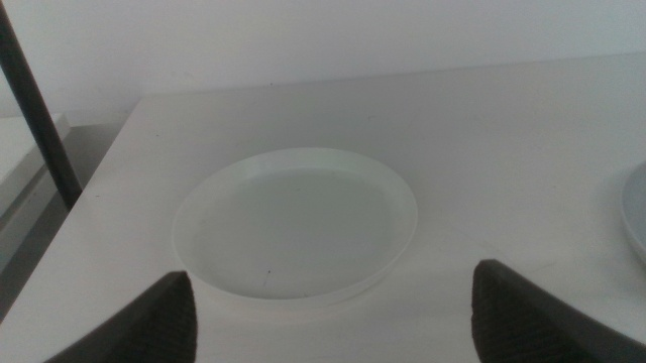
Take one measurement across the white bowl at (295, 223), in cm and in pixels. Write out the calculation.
Actual span ≈ 18.3 cm
Edge pixels: (173, 227), (414, 227)
Span in pixels = 414 - 173 = 241 px
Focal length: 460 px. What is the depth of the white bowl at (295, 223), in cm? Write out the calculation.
Depth = focal length × actual span / span in pixels = 460 × 18.3 / 241 = 34.9 cm
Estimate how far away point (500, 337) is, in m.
0.103
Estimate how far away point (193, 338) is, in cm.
11.5
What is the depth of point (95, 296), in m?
0.319
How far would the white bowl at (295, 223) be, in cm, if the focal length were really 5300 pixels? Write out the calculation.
Depth = focal length × actual span / span in pixels = 5300 × 18.3 / 241 = 402.4 cm
